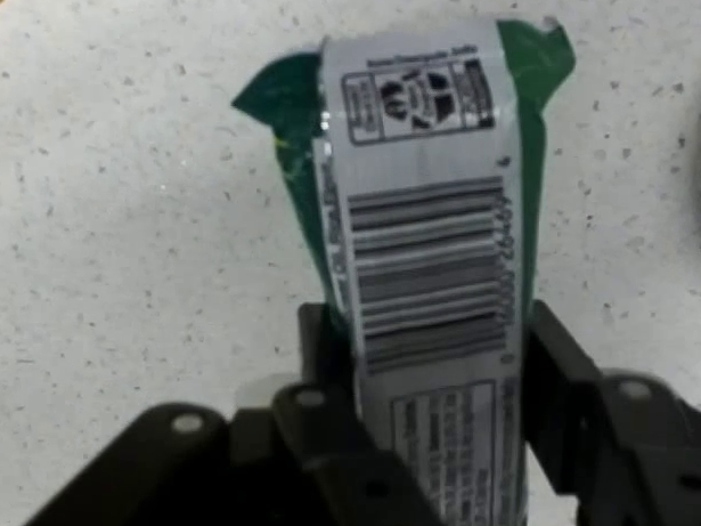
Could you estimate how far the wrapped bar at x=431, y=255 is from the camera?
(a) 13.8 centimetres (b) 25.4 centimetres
a

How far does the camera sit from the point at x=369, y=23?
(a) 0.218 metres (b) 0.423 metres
a

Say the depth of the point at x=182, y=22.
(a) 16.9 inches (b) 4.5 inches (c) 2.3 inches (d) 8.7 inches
d

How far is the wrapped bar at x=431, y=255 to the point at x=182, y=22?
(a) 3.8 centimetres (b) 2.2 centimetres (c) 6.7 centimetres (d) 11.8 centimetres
d

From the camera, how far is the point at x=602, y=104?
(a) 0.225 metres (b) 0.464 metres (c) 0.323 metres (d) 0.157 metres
a

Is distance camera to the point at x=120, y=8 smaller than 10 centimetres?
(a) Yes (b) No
b

